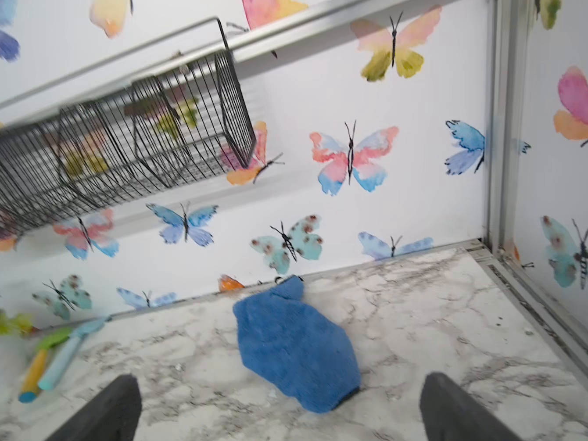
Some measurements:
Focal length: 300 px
| point (477, 221) depth (from camera) | 56.0 centimeters. |
| less depth (the rag at (296, 353) vs point (96, 410)) | Point (96, 410). |
| depth to point (356, 38) | 43.6 centimeters. |
